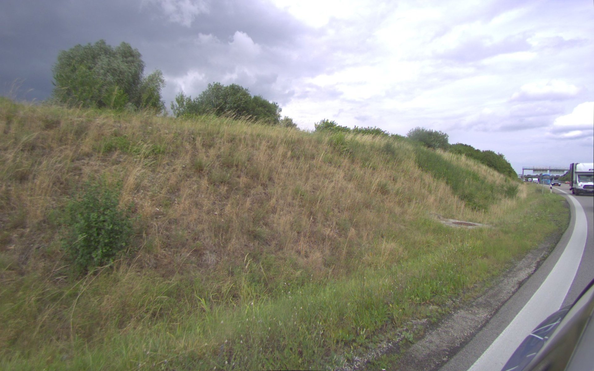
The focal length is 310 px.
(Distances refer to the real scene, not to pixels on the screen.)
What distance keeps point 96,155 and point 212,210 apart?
2746mm

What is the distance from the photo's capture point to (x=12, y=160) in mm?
5486

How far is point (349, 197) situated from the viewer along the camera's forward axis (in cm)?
1027

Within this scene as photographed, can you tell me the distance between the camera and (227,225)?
630 centimetres

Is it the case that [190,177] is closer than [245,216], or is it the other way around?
[245,216]

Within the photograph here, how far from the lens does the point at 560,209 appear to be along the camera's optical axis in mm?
15463

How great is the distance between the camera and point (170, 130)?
342 inches

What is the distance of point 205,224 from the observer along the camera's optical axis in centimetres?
625

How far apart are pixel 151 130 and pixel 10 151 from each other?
3186mm

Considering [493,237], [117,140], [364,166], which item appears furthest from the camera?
[364,166]

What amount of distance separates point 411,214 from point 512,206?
38.0 ft

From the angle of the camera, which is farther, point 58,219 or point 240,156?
point 240,156

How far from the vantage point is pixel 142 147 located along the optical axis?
288 inches

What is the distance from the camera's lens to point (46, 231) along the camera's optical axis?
475cm

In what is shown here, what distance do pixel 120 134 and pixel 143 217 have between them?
306 centimetres

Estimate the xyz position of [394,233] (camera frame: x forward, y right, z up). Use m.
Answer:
(8.94, 2.97, -1.45)

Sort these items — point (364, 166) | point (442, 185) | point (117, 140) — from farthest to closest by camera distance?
point (442, 185) → point (364, 166) → point (117, 140)

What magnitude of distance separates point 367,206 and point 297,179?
2622mm

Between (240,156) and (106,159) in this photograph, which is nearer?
(106,159)

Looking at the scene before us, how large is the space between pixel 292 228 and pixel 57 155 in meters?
5.10

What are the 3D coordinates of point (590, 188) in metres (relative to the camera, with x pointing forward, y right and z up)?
(28.70, 27.80, -0.57)

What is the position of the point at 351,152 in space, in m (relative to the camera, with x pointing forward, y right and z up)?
(14.17, 2.69, 1.30)

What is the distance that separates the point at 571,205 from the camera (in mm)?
17673
